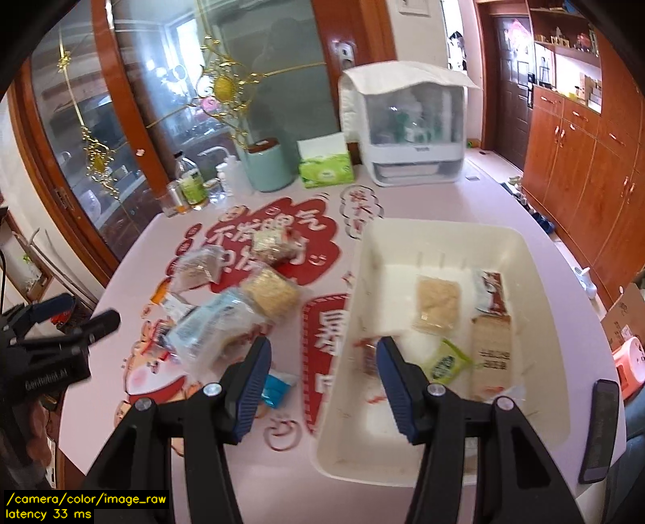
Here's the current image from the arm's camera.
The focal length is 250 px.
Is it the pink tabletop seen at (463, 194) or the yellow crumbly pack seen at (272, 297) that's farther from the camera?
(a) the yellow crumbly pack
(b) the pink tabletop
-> (b)
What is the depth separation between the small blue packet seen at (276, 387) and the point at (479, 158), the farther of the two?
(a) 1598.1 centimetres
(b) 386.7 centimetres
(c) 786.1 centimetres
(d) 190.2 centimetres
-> (d)
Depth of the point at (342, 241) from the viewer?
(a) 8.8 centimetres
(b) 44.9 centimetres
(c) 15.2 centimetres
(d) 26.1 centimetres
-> (b)
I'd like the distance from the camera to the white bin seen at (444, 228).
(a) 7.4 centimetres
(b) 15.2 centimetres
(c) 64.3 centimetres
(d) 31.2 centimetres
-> (d)
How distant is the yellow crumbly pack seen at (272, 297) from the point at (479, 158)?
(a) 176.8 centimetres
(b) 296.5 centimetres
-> (b)
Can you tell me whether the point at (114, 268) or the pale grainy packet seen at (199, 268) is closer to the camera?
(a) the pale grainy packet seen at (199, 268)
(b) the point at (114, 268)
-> (a)
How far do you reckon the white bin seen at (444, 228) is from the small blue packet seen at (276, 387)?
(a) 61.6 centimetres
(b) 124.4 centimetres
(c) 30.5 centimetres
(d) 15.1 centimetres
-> (c)
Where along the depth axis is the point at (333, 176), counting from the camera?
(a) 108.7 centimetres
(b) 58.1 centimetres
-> (b)
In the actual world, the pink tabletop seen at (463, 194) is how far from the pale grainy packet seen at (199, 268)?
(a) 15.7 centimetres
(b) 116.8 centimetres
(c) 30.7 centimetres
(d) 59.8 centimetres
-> (d)
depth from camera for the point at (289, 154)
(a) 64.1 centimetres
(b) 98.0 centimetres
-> (a)
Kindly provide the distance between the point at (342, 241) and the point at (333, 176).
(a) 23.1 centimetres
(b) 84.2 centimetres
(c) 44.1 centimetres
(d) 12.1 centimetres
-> (a)
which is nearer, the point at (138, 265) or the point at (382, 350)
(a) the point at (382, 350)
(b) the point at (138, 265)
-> (a)
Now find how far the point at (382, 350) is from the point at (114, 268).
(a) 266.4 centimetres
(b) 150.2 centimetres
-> (b)
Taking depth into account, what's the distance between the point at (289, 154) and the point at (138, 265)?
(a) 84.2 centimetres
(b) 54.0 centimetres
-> (b)
